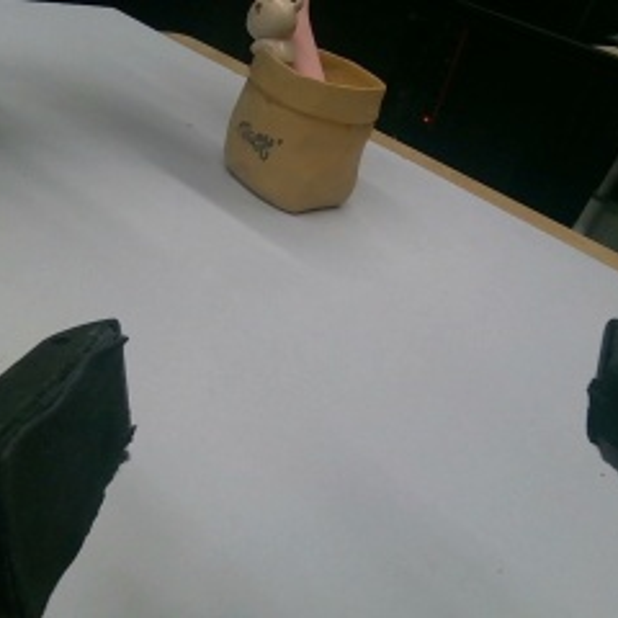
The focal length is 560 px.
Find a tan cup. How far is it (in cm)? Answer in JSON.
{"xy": [299, 127], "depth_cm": 29.7}
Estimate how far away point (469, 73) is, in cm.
172.3
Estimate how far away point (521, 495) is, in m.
0.196
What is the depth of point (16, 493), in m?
0.060
